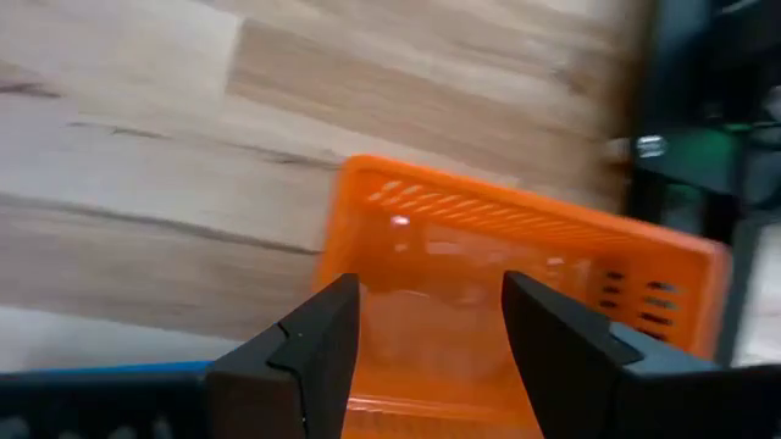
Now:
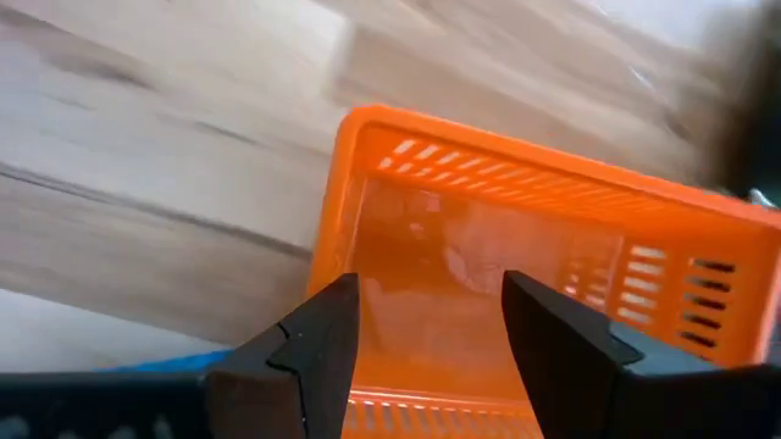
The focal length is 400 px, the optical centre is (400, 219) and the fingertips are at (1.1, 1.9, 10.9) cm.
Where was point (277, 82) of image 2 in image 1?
[175, 79]
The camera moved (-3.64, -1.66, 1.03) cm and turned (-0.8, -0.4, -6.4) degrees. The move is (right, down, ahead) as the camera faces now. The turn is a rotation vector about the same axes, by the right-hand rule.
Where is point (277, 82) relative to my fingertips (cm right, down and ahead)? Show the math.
Same point in image 1: (175, 79)
Lens distortion: small
With the camera's turn undone = (175, 79) rotated by (0.8, 0.4, 6.4) degrees = (195, 49)
Disparity in x = 195 - 277 = -82 px
Pixels from centre = 195 - 400 = -205 px
Depth = (focal length · move right - pixels from centre · move ahead) / disparity = (400 · (-3.64) - (-205) · 1.03) / (-82) = (-1456 - (-211.15)) / (-82) = -1244.85 / (-82) = 15.2 cm
Right of the camera = (x - centre x) · depth / focal length = (277 - 400) · 15.2 / 400 = -4.7 cm
Down from the camera = (y - centre y) · depth / focal length = (82 - 219) · 15.2 / 400 = -5.2 cm
From the fingertips = (right, down, depth) - fingertips = (-4.7, -5.2, 15.2) - (1.1, 1.9, 10.9) = (-5.8, -7.1, 4.3) cm
Between the fingers? no
